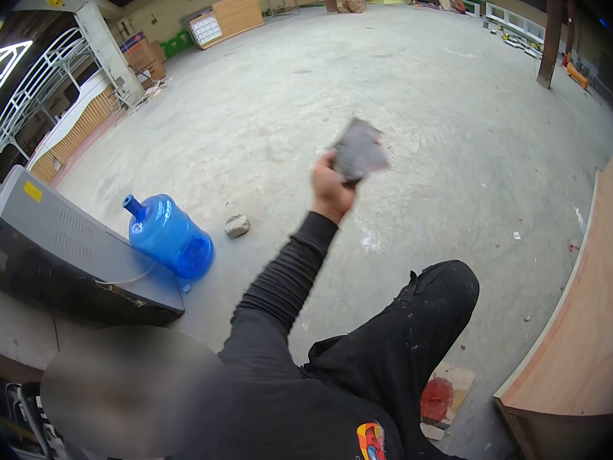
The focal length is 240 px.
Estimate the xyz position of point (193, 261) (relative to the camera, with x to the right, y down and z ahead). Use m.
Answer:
(-0.522, 0.145, 1.005)

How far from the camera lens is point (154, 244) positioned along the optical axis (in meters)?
0.79

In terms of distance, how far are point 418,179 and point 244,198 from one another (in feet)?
2.90

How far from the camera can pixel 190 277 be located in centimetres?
99.7

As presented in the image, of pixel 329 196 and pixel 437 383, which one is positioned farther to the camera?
pixel 437 383

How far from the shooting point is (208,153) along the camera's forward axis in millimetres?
1459

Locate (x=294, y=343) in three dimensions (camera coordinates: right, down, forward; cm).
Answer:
(-4.2, 40.2, 77.3)

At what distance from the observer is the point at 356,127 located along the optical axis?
0.42 meters

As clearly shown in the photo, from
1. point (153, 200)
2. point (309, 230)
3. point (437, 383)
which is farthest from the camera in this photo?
point (153, 200)

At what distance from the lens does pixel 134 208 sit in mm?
688

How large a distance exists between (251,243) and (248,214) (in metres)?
0.17

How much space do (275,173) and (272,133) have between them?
0.37 meters

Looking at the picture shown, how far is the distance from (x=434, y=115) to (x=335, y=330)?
142.3 cm

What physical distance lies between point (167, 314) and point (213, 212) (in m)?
0.59

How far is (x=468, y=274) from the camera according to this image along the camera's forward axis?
14.42 inches

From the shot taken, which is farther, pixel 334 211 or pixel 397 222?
pixel 397 222

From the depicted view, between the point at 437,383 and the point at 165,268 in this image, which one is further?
the point at 165,268

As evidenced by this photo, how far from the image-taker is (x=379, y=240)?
943 mm

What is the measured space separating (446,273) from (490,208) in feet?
2.74

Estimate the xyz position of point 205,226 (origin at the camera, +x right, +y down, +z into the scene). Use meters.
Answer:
(-0.524, -0.018, 1.160)

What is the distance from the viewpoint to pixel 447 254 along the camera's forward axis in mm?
846

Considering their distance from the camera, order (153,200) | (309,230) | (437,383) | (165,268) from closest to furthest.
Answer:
(309,230), (437,383), (153,200), (165,268)

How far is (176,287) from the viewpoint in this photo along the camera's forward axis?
3.205 ft
